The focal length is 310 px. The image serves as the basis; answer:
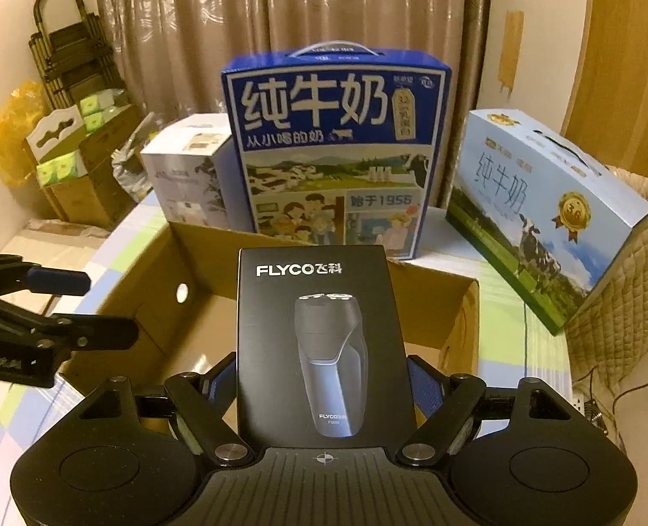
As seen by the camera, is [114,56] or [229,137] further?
[114,56]

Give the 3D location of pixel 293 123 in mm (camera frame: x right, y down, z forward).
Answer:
(-31, -142, 303)

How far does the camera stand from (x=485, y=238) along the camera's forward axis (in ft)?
1.45

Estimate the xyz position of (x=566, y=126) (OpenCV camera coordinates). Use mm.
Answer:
(373, -219, 356)

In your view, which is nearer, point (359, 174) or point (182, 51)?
point (359, 174)

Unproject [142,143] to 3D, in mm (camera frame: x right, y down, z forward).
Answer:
(-652, -442, 966)

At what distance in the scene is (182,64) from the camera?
1.24 metres

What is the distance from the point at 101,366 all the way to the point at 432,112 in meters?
0.43

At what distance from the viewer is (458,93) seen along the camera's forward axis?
1.05m

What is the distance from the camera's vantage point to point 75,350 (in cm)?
11.3

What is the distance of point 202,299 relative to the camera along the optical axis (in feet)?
1.37

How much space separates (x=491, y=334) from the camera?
36.6 cm

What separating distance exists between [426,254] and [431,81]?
26.4 centimetres

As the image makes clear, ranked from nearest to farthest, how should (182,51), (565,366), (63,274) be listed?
(63,274) < (565,366) < (182,51)

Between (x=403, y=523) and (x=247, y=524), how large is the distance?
0.080 feet

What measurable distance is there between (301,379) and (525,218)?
0.38 meters

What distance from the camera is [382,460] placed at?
5.2cm

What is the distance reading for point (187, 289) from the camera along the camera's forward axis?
39.6 centimetres

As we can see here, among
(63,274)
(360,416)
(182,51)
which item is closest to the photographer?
(360,416)

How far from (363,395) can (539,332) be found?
373mm

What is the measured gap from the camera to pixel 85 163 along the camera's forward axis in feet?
2.77

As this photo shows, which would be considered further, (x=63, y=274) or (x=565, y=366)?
(x=565, y=366)

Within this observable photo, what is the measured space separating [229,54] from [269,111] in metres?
1.26
